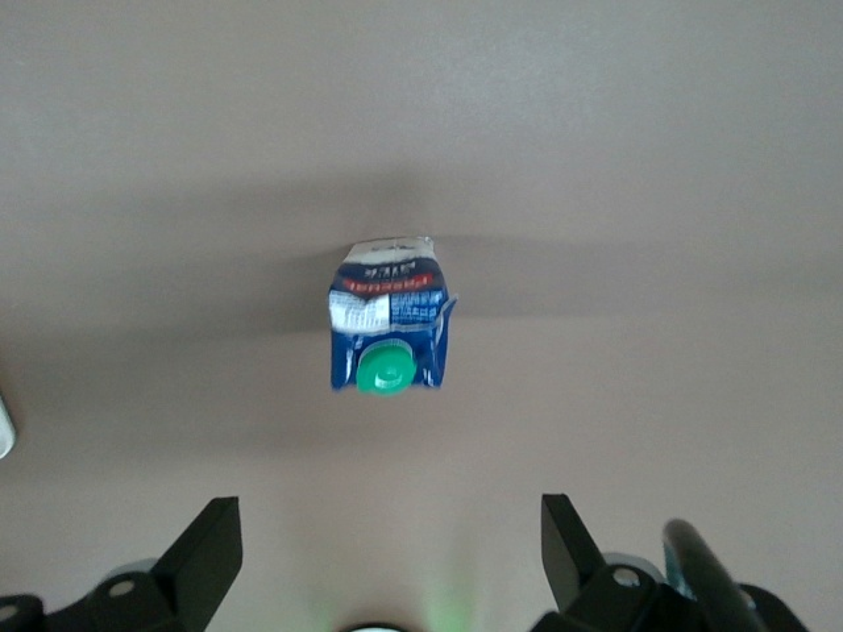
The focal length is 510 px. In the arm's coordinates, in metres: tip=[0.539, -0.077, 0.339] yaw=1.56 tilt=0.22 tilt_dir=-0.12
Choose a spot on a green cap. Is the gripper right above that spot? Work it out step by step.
Green cap: pixel (387, 362)
Spot straight below the gripper: (409, 340)
Gap right in the picture ≈ -0.012 m
Gap up in the picture ≈ -0.011 m
Picture right, in the arm's axes = (cos(yaw), sin(yaw)) = (cos(1.56), sin(1.56)) = (0.011, 1.000)
Picture up, in the arm's axes = (-sin(yaw), cos(yaw)) = (-1.000, 0.011)
Move = gap right × picture right + gap up × picture up = -0.012 × (0.011, 1.000) + (-0.011) × (-1.000, 0.011) = (0.011, -0.012) m
Target = tip + move = (0.539, -0.077) + (0.011, -0.012) = (0.550, -0.089) m
Length of the move = √(0.011² + (-0.012)²) = 0.016 m
Lined up (within 0.02 m)? 0.016 < 0.02, so yes
